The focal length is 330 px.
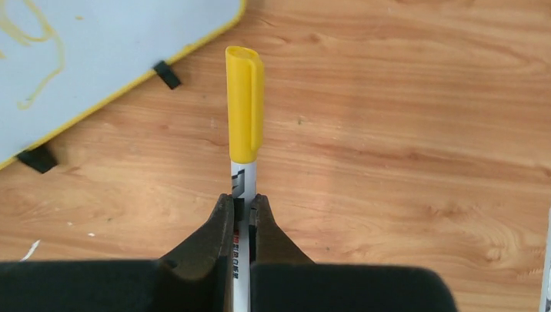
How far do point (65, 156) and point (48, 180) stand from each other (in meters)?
0.032

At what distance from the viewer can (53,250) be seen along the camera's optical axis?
344mm

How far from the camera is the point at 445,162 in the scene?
0.350 meters

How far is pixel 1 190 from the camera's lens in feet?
1.123

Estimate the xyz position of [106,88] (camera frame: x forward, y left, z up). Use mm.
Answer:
(307, 161, 64)

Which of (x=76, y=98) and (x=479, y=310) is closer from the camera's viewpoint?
(x=76, y=98)

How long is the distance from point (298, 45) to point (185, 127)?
0.481ft

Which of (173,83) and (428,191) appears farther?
(428,191)

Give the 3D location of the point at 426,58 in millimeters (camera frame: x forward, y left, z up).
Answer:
(349, -156, 101)

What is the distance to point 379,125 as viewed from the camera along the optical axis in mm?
348

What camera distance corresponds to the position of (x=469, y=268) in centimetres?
35.1

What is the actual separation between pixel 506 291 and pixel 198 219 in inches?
13.00

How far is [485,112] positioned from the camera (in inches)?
13.78

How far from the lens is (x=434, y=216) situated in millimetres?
350

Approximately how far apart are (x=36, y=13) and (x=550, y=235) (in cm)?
51.5

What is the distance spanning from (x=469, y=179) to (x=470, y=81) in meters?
0.102

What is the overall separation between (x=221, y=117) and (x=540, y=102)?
33.0cm

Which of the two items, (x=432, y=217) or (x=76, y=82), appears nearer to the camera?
(x=76, y=82)

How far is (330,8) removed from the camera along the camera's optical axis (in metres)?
0.347

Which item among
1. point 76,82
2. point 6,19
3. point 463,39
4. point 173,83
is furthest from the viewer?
point 463,39

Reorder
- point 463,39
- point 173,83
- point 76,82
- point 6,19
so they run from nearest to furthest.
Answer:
point 6,19 → point 76,82 → point 173,83 → point 463,39

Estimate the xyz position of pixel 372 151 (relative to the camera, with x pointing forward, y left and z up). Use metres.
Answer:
(0.349, -0.100, 0.005)

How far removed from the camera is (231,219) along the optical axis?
0.366ft
